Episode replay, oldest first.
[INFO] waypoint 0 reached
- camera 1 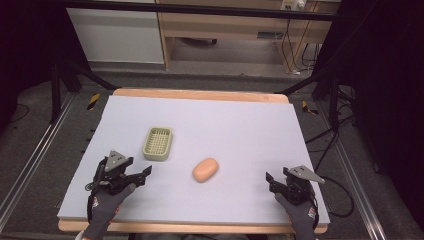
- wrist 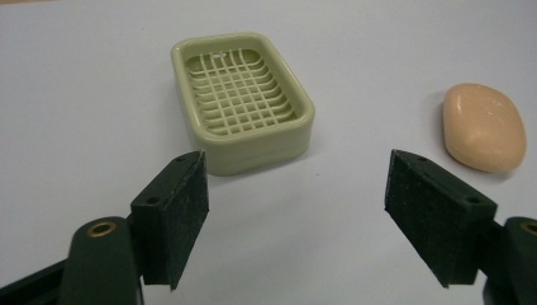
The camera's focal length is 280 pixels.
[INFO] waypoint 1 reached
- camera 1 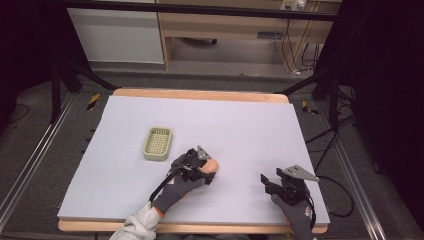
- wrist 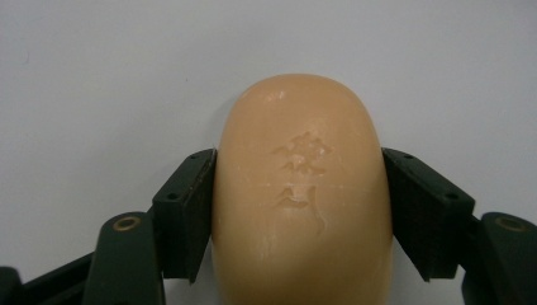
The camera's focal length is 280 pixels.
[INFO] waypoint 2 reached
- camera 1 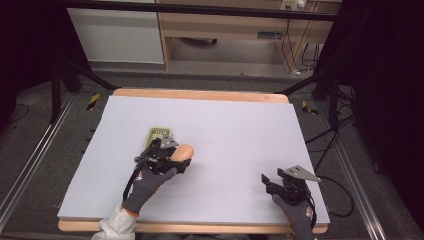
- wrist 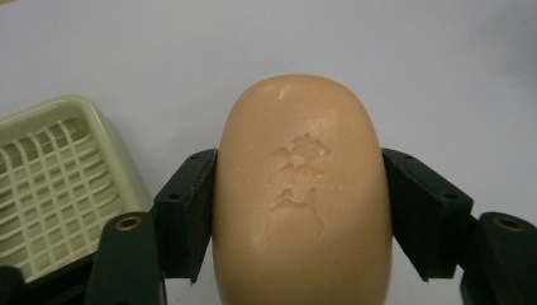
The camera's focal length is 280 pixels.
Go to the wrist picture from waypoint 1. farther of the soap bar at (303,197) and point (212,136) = point (212,136)
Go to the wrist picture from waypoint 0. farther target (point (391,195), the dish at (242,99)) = the dish at (242,99)
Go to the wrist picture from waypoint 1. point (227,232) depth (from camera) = 73mm
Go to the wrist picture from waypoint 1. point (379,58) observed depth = 131mm
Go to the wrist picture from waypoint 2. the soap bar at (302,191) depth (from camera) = 73mm
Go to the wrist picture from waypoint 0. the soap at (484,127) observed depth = 203mm
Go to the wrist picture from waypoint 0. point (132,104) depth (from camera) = 223mm
